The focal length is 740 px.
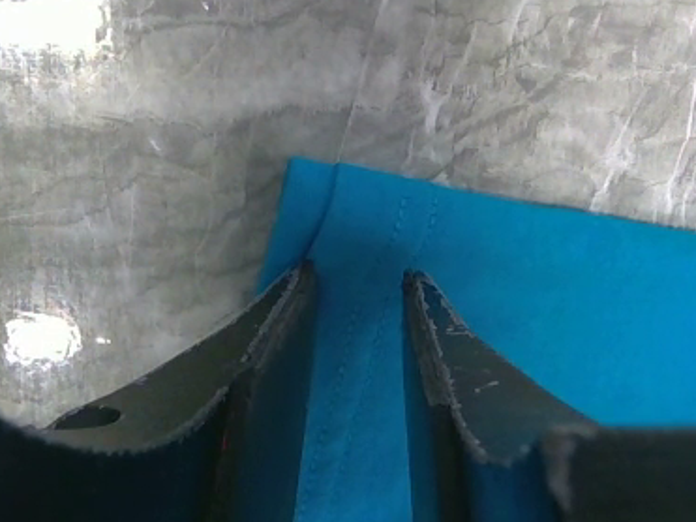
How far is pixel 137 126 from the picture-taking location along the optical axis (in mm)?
140

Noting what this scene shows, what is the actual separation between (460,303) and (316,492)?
54 millimetres

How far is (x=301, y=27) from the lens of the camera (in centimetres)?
14.0

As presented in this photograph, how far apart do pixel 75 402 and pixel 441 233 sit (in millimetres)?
83

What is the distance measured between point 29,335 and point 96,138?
0.136ft

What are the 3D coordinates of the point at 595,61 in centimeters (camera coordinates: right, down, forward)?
(5.4, -4.4, 15.5)

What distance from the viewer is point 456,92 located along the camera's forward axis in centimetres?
15.0

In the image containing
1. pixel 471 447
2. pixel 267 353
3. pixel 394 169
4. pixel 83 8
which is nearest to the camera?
pixel 471 447

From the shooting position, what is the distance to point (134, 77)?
0.449 ft

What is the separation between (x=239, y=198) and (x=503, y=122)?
58mm

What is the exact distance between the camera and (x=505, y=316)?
0.17 m

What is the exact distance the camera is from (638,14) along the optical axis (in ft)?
0.50

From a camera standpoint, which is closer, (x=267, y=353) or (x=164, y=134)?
(x=267, y=353)

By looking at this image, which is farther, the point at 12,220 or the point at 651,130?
the point at 651,130

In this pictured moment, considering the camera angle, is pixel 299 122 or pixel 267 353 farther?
pixel 299 122

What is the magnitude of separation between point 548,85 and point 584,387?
0.242 feet

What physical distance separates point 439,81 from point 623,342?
7.9cm

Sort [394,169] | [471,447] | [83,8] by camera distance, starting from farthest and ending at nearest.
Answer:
1. [394,169]
2. [83,8]
3. [471,447]

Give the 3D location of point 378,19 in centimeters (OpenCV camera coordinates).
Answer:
(0.6, -4.8, 14.3)

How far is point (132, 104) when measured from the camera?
0.14m

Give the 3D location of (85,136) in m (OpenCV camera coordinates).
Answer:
(-0.049, -0.024, 0.138)

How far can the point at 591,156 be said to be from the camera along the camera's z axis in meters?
0.16

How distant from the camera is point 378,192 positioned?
15.3 cm
